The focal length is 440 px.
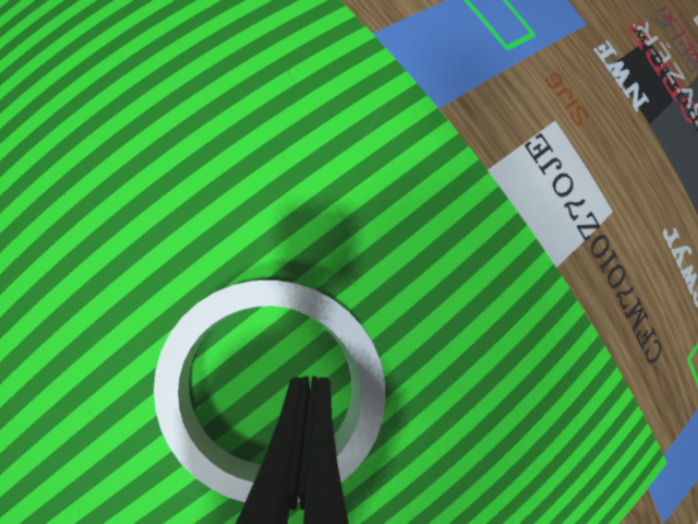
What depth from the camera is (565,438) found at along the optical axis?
8.61 inches

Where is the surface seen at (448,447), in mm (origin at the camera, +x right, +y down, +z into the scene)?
(50, 93, 207)

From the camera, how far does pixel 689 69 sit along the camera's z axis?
274 mm

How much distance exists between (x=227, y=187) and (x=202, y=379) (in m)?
0.090

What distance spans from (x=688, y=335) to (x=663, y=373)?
0.121ft

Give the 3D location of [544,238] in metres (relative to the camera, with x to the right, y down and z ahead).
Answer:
(0.108, -0.013, 0.228)

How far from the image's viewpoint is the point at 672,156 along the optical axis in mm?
256

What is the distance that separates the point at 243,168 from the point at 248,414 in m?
0.115

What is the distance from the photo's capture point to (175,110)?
7.91 inches

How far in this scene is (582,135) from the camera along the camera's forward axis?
0.790ft

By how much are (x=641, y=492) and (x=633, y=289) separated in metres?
0.140

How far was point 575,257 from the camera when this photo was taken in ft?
0.756

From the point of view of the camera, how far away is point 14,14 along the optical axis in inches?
7.43

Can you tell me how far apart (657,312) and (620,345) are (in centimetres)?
4.1

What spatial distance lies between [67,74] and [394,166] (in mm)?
185

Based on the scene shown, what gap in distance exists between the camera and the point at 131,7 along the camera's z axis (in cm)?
20.2

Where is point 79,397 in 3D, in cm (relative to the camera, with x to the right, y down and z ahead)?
(-13.0, 6.5, 17.9)

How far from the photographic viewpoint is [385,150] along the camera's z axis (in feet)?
0.711
